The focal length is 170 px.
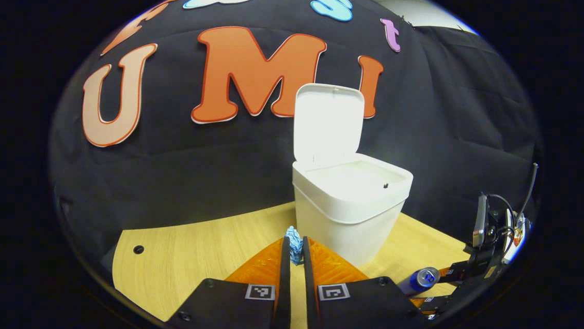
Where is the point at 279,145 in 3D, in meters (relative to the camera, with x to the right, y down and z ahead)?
(-0.037, -0.064, 0.488)

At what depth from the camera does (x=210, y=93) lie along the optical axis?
12.92 inches

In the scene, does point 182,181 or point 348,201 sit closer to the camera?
point 348,201

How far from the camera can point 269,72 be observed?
0.373 meters

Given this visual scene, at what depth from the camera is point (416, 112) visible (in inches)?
24.58

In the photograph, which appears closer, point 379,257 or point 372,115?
point 379,257

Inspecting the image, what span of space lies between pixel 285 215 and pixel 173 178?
1.348 feet

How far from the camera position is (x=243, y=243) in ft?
1.428

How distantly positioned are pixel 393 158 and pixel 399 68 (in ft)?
1.926

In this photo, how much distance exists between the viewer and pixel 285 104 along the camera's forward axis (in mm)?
440

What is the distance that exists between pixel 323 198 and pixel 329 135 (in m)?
0.206

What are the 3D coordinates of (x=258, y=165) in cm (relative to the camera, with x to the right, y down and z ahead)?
(-9.8, 0.2, 48.4)

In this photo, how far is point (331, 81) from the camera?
47.6 cm

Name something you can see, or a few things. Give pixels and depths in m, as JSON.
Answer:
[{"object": "white plastic desktop garbage bin", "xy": [347, 206], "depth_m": 0.204}, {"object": "light wooden desktop", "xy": [182, 253], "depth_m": 0.345}]

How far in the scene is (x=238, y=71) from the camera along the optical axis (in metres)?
0.334

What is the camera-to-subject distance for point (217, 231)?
0.470 m

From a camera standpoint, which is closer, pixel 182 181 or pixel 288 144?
pixel 182 181

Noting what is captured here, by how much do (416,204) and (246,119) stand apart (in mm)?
926
